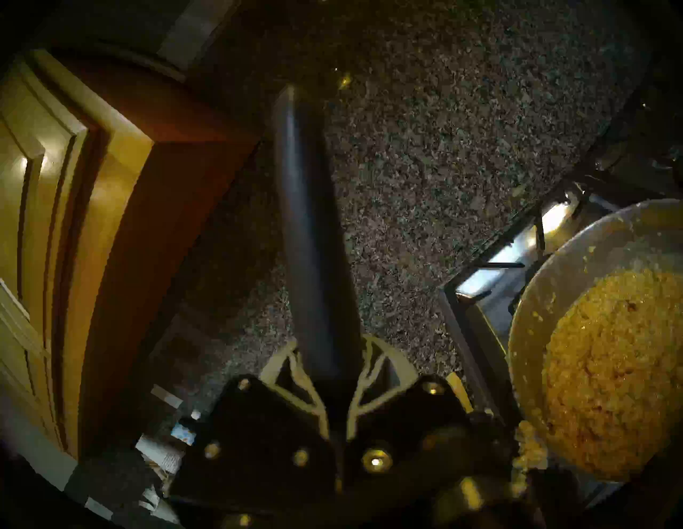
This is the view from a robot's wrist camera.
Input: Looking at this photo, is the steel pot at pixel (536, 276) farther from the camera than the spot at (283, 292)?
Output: no
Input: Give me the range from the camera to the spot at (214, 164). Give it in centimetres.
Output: roughly 35.2 cm
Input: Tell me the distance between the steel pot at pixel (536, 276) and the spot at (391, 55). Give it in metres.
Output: roughly 0.401 m
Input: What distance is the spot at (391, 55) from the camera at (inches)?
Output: roughly 15.0 in
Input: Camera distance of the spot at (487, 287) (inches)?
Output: roughly 16.2 in
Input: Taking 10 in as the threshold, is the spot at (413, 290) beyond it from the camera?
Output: yes
